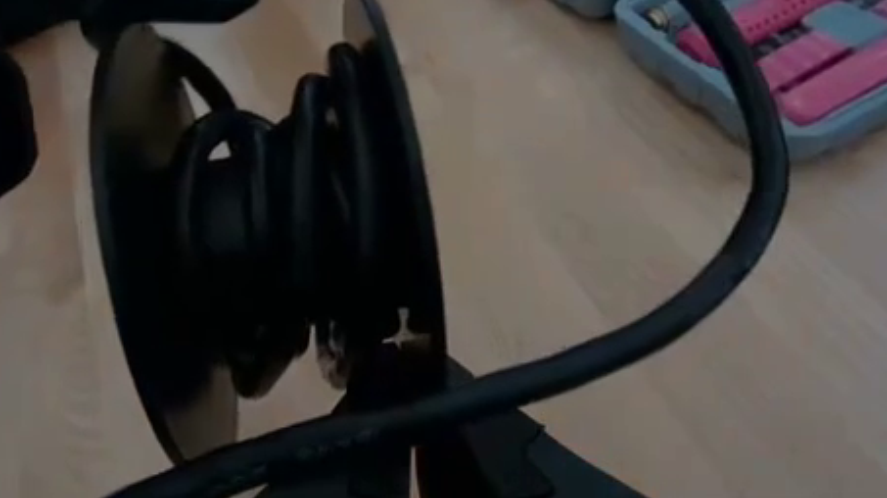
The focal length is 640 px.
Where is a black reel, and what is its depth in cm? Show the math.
Position in the image: (265, 216)
Endpoints: (102, 254), (426, 190)
Apparent size = sqrt((426 - 102)^2 + (254 - 190)^2) = 330 px
Physical size: about 4.8 cm
Depth = focal length * physical size / apparent size = 640 * 4.8 / 330 = 9.3 cm
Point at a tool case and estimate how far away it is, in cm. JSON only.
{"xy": [876, 53], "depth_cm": 26.5}
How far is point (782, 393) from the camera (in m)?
0.224
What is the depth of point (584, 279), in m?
0.268
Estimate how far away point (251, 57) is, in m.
0.417
